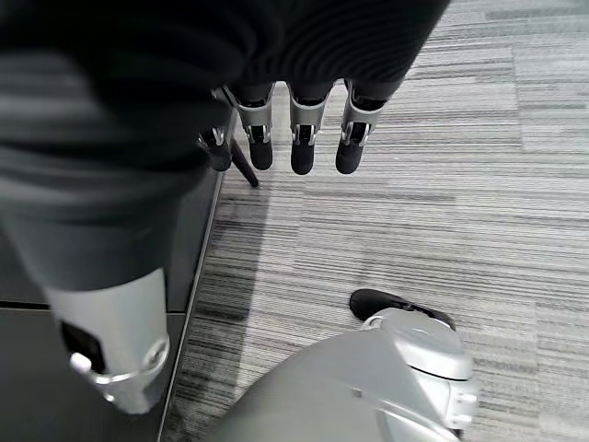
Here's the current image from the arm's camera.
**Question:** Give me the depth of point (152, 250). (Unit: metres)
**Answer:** 0.069

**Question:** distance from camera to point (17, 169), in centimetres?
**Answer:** 5.0

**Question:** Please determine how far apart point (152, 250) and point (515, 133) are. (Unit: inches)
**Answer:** 30.8

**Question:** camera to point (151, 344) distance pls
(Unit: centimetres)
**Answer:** 8.0

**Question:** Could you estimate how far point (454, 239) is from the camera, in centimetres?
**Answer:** 58.0

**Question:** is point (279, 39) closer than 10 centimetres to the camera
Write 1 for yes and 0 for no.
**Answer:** 1

